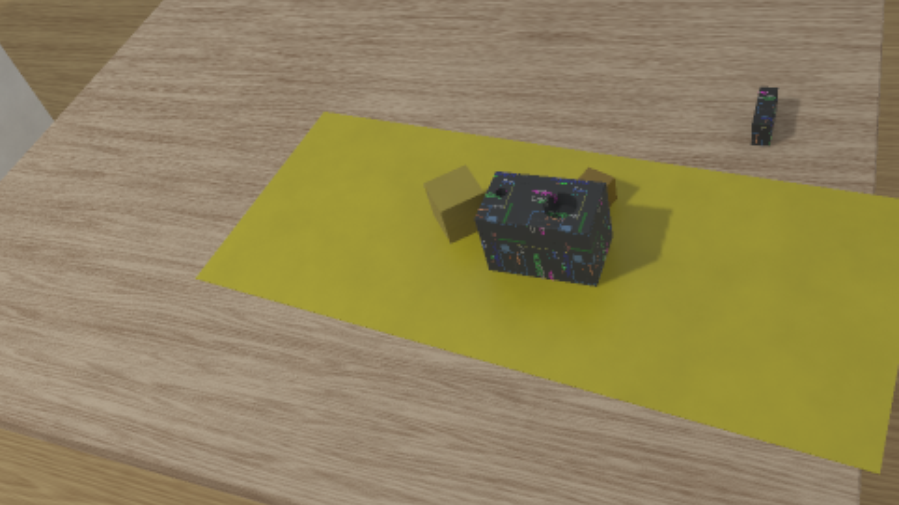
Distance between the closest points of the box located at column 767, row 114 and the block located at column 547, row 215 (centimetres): 19 centimetres
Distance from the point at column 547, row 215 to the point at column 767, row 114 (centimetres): 27 centimetres
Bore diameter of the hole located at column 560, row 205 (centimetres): 3 centimetres
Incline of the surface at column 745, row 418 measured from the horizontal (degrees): 0°
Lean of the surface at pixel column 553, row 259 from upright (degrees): 0°
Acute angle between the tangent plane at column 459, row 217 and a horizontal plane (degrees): 90°
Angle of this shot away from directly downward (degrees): 43°
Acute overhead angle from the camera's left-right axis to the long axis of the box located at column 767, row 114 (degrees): 69°
